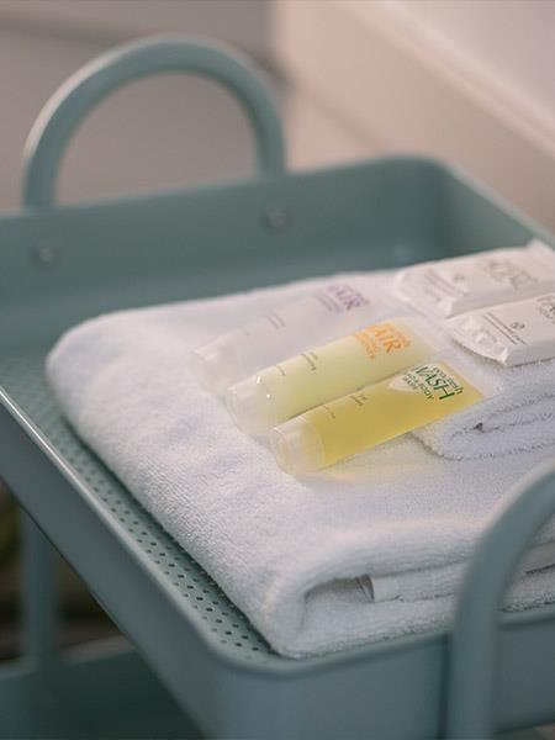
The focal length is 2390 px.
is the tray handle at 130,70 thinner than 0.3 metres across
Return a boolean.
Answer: True
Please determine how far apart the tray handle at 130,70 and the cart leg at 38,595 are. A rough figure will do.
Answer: 0.3 metres
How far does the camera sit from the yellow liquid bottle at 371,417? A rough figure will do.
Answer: 1.1 metres
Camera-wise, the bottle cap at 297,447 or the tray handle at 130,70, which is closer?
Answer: The bottle cap
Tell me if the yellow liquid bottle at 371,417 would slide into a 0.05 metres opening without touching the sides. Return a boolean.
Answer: True
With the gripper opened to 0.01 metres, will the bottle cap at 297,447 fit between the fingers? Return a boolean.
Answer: False
